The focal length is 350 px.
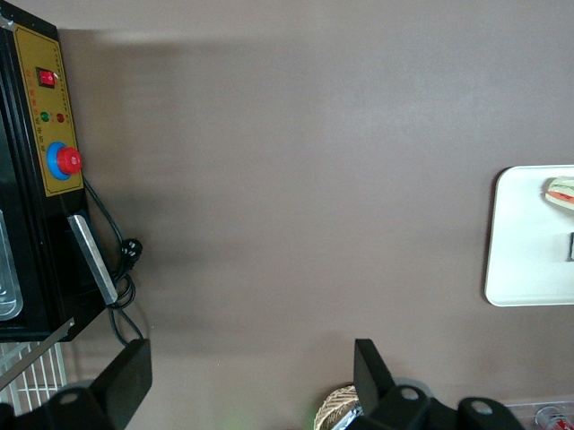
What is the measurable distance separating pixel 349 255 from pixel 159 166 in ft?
1.17

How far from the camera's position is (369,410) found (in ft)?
0.34

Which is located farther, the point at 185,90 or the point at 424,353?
the point at 424,353

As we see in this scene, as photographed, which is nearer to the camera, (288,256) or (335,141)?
(335,141)

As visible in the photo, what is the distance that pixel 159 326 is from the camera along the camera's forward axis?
64.4cm

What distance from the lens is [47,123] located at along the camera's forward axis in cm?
47.6

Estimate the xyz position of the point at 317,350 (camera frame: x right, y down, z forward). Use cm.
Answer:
(5.2, 24.8, 65.7)

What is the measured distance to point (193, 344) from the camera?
0.65 meters

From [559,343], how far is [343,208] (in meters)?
0.50

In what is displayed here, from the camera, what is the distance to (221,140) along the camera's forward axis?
0.57m

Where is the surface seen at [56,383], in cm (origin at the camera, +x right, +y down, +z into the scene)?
(-46.3, 32.7, 68.8)

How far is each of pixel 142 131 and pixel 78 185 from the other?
0.13 metres

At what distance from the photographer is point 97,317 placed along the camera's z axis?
62.4 cm

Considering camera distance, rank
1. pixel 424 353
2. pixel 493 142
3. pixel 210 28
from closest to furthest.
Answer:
1. pixel 210 28
2. pixel 493 142
3. pixel 424 353

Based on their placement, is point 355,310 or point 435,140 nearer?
point 435,140

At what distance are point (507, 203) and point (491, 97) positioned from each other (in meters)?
0.18

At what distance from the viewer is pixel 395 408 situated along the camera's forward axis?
3.52 inches

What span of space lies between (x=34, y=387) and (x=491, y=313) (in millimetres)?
863

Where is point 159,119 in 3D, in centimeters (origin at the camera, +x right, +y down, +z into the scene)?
(-21.0, -16.1, 55.8)

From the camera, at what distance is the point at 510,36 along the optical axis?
53.4cm

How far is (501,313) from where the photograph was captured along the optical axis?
0.64 m

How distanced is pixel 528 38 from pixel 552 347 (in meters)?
0.55

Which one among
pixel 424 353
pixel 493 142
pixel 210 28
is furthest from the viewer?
pixel 424 353
